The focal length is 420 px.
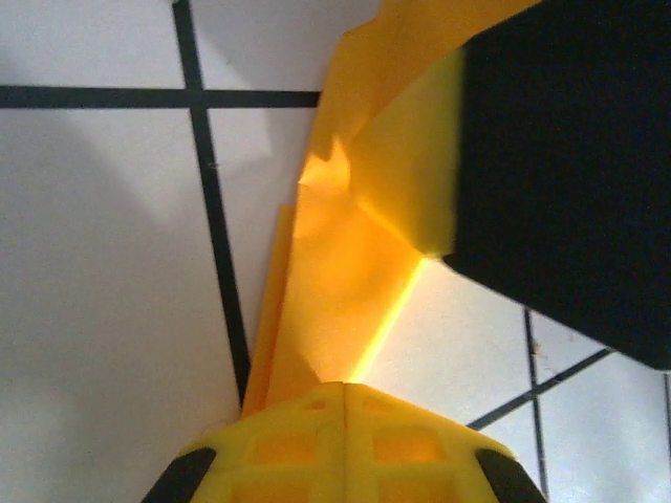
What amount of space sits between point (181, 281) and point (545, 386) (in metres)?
0.132

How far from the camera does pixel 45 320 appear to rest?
0.239 feet

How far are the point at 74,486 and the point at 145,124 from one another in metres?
0.069

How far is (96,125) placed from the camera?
0.251 ft

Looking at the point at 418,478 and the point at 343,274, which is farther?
the point at 343,274

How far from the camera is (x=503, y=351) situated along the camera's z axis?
0.447ft

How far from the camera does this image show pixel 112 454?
0.079m

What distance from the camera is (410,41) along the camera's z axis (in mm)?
112

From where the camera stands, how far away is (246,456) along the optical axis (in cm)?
6.4

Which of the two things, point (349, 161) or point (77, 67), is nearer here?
point (77, 67)

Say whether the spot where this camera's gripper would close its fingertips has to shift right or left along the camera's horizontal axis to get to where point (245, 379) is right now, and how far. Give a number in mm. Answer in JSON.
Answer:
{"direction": "left", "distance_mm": 21}

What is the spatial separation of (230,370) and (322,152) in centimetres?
5.4

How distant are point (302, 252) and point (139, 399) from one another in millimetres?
45

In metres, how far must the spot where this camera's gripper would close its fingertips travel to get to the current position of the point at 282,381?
0.014

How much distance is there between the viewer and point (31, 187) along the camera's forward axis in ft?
0.235

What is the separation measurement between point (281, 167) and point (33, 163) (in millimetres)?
47

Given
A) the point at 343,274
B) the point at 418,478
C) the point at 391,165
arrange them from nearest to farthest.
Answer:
the point at 418,478, the point at 391,165, the point at 343,274

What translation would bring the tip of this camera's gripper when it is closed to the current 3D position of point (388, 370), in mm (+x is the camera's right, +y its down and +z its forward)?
(13, -3, 18)

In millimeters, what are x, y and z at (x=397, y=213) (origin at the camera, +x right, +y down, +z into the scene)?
(12, -8, 78)

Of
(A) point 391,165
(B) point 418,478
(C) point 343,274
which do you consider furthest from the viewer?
(C) point 343,274

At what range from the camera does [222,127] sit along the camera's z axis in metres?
0.088

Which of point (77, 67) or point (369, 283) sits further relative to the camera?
point (369, 283)

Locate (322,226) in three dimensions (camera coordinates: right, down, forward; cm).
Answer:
(-0.3, -0.6, 10.0)

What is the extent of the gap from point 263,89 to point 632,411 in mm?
203

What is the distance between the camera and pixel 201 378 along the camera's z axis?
0.087 meters

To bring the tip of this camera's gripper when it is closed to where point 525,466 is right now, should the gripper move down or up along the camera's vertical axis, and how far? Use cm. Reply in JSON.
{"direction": "down", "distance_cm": 4.0}

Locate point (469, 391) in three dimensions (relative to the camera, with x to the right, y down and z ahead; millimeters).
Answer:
(42, 43, 128)
